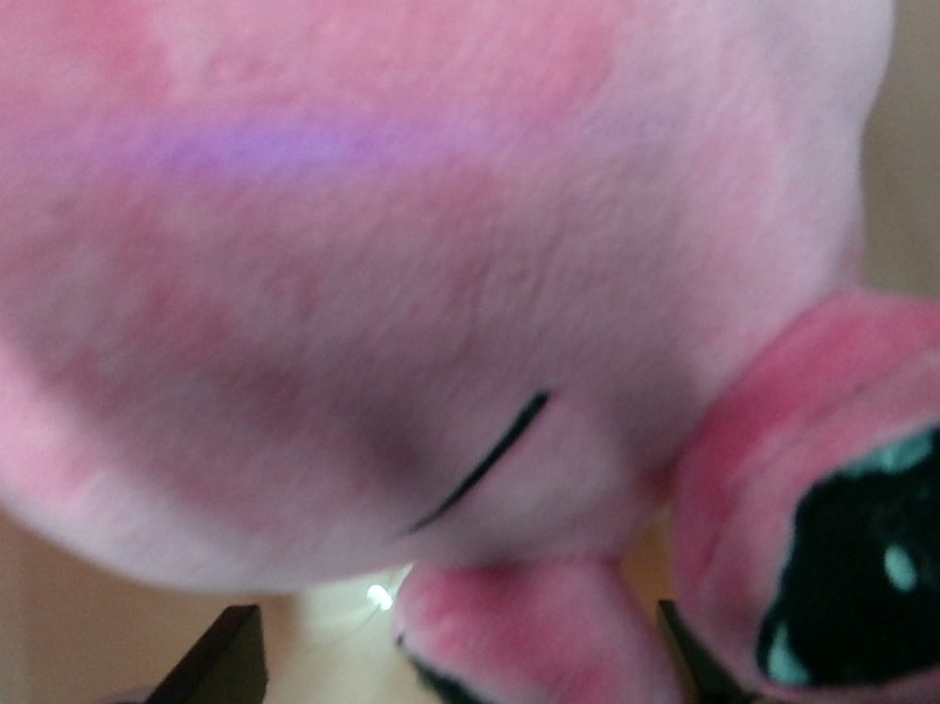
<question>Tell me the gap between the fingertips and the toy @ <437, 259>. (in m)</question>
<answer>Straight-line range from the fingertips to the toy @ <437, 259>: 0.106 meters.</answer>
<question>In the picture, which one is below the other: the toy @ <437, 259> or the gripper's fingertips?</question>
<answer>In the picture, the gripper's fingertips are below the toy @ <437, 259>.</answer>
